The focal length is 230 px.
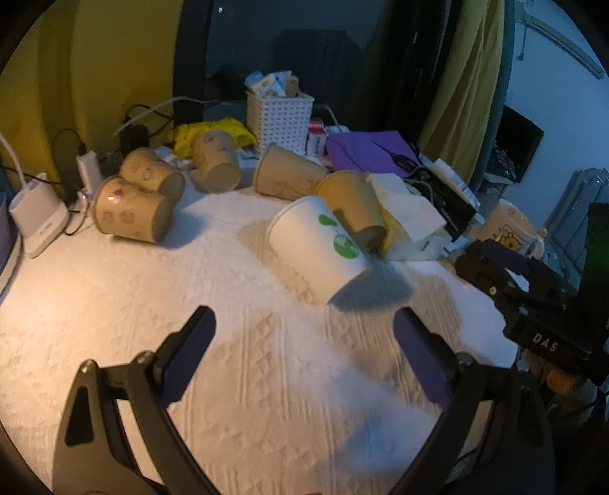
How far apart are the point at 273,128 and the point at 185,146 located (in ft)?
0.489

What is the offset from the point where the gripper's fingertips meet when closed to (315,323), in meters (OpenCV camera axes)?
(0.012, 0.034, 0.070)

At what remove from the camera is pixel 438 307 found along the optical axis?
0.228 meters

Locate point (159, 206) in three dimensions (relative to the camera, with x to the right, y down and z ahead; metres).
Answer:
(-0.149, -0.041, 0.206)

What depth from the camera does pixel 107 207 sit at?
18.2 cm

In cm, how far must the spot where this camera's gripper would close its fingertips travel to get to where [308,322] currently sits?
7.7

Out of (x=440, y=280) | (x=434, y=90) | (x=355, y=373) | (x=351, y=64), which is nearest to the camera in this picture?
(x=355, y=373)

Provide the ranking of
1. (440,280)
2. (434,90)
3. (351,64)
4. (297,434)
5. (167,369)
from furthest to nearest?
(434,90) > (351,64) > (440,280) > (297,434) > (167,369)

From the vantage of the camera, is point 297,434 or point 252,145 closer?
point 297,434

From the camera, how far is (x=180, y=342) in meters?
0.078

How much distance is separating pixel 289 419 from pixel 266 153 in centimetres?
28.1

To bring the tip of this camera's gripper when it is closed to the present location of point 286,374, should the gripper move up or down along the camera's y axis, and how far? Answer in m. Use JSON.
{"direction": "down", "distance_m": 0.066}

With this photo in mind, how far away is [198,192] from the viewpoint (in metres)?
0.306

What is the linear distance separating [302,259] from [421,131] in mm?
927

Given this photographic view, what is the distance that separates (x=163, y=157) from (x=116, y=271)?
20.4 cm

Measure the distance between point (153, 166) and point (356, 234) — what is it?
26.2cm

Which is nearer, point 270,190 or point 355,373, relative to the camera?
point 355,373

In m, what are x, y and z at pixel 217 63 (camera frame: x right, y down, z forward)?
(-0.167, -0.360, 0.329)

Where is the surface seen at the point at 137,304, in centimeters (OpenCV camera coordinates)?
(-15.7, 5.5, 17.7)

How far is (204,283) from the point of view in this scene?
210mm

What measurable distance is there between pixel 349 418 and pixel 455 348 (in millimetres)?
138

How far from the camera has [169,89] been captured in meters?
0.273

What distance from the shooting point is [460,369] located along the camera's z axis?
61mm

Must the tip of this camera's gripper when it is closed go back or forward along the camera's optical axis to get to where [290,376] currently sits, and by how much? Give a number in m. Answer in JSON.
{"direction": "forward", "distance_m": 0.033}

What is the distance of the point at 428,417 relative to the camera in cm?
14.2

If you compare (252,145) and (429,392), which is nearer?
(429,392)

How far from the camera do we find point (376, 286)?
0.237 metres
